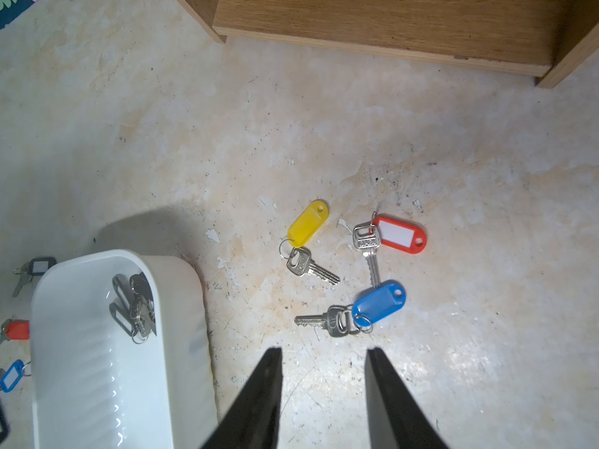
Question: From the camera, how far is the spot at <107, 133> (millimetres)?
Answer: ~337 millimetres.

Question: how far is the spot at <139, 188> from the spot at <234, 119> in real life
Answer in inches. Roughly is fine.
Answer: ~6 inches.

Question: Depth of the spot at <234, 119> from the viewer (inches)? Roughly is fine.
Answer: ~11 inches.

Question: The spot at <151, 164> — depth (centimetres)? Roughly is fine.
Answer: ~31 centimetres.

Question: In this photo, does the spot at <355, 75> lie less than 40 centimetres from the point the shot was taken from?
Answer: Yes.

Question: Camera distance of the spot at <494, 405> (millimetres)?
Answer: ~185 millimetres.

